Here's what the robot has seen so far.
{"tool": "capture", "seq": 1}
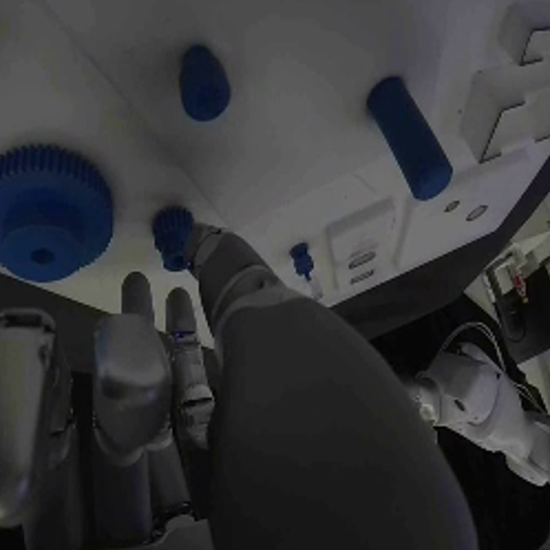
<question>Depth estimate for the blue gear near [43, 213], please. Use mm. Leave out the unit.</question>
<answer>90</answer>
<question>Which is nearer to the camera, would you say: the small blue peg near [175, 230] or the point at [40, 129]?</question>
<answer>point at [40, 129]</answer>
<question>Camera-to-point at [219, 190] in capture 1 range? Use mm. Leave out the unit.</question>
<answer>126</answer>
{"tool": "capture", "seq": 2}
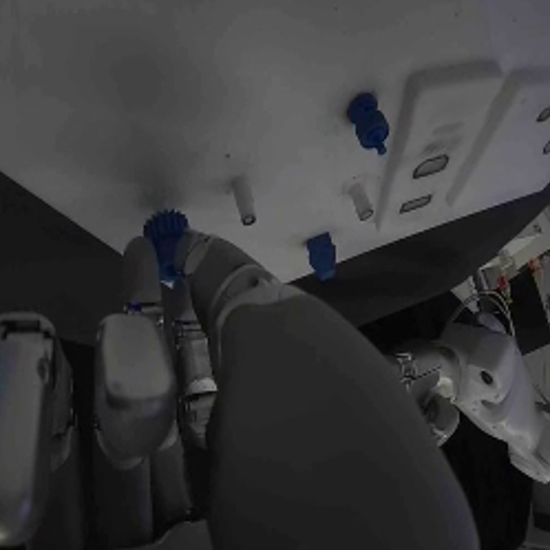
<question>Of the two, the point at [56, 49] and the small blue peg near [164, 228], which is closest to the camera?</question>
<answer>point at [56, 49]</answer>
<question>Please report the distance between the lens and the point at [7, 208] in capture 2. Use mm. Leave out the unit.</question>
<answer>98</answer>
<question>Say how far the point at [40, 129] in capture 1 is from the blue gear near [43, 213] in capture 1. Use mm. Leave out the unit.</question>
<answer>25</answer>
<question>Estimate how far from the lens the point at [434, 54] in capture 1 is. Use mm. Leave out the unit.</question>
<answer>96</answer>
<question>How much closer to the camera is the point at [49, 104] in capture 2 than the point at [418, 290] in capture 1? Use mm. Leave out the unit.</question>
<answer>384</answer>
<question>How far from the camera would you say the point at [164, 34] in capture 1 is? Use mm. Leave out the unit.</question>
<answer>68</answer>
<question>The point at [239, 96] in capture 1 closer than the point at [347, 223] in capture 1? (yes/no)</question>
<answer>Yes.</answer>
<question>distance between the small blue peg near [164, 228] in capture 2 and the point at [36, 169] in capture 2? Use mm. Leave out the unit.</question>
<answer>62</answer>
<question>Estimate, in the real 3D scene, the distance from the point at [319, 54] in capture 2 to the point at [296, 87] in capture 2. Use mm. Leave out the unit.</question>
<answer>14</answer>
